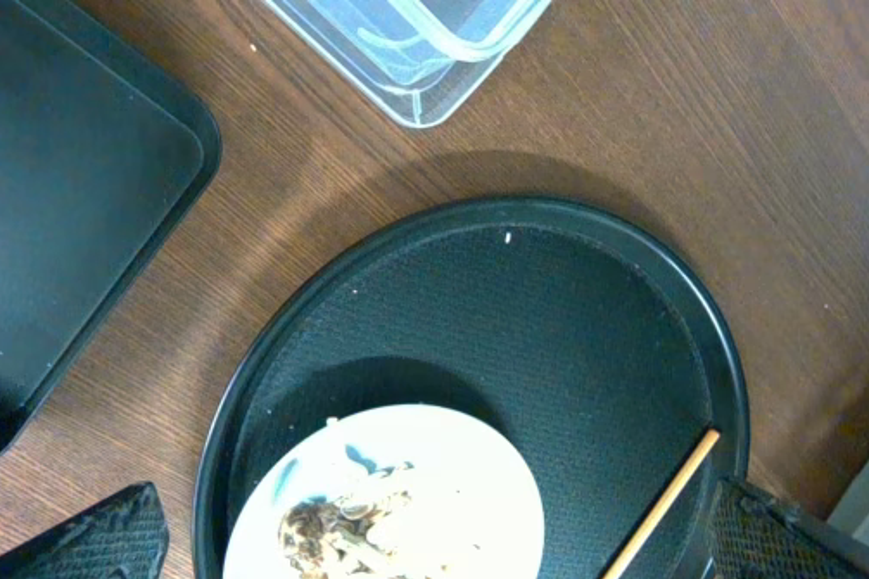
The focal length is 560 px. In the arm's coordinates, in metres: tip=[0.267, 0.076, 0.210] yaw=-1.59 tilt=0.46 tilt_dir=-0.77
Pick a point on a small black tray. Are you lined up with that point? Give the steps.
Small black tray: at (54, 146)
Spot straight below the gripper: (311, 325)
Offset right in the picture: about -0.116 m
Offset up in the picture: about 0.088 m
Picture right, in the arm's axes = (cos(yaw), sin(yaw)) = (cos(-1.59), sin(-1.59)) = (-0.019, -1.000)
Picture up, in the arm's axes = (-sin(yaw), cos(yaw)) = (1.000, -0.019)
Move = offset right * picture right + offset up * picture up = -0.116 * (-0.019, -1.000) + 0.088 * (1.000, -0.019) = (0.090, 0.114) m
New position = tip + move = (0.267, 0.076) + (0.090, 0.114) = (0.357, 0.190) m
Distance to move = sqrt(0.090^2 + 0.114^2) = 0.145 m
Lined up (within 0.02 m)? 0.145 >= 0.02, so no
